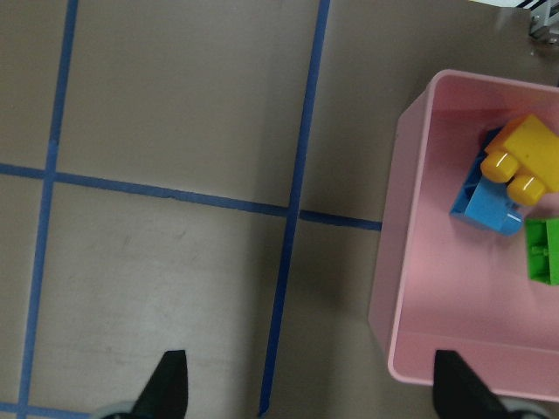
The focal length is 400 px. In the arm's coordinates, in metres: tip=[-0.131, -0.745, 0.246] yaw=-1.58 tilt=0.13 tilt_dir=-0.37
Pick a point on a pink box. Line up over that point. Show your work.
Pink box: pixel (452, 288)
Going straight down, the gripper lands at: (285, 269)
Offset right in the picture ≈ 0.168 m
Offset up in the picture ≈ -0.023 m
Picture right, in the arm's axes = (cos(yaw), sin(yaw)) = (cos(-1.58), sin(-1.58)) = (-0.009, -1.000)
Picture up, in the arm's axes = (-sin(yaw), cos(yaw)) = (1.000, -0.009)
Move = offset right * picture right + offset up * picture up = 0.168 * (-0.009, -1.000) + (-0.023) * (1.000, -0.009) = (-0.025, -0.168) m
New position = tip + move = (-0.131, -0.745) + (-0.025, -0.168) = (-0.156, -0.913) m
Length of the move = sqrt((-0.025)^2 + (-0.168)^2) = 0.170 m
Lined up already (within 0.02 m)? 0.170 >= 0.02, so no
